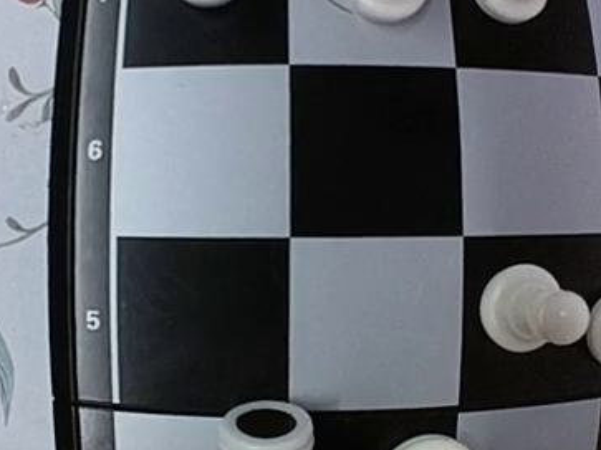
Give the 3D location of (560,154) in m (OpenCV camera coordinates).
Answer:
(0.050, -0.013, 0.101)

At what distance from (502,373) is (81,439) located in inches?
3.18

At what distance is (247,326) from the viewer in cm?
9.9

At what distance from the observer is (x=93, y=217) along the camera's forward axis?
0.099m

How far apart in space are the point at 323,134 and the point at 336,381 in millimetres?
44

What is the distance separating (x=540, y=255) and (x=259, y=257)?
0.053 m

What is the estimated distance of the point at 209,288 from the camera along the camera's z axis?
99 millimetres

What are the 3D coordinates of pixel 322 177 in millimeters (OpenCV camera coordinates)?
(4, -8, 100)

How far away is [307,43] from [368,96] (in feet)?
0.049

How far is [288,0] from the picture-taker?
0.101 m

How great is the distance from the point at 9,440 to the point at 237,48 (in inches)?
3.98

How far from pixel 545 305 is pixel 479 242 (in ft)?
0.074

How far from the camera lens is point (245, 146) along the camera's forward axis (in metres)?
0.100

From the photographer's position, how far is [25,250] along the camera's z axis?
0.114 meters

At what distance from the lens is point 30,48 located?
0.378 feet

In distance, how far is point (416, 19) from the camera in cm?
10.1

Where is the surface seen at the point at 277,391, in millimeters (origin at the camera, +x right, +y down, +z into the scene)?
(-4, 30, 99)

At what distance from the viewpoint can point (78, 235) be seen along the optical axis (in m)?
0.099
